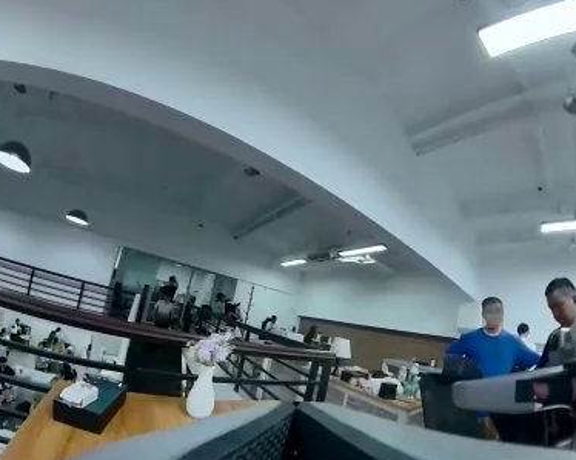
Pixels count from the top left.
Can you see whether point column 182, row 146 or point column 330, row 333 is farther from the camera? Answer in JSON.
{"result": "point column 330, row 333"}
What is the depth value of point column 507, row 279? I need it in m. Answer in JSON.
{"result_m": 3.17}
camera to point column 110, row 263 distance pls
I need it in m. Answer in JSON.
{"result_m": 5.01}
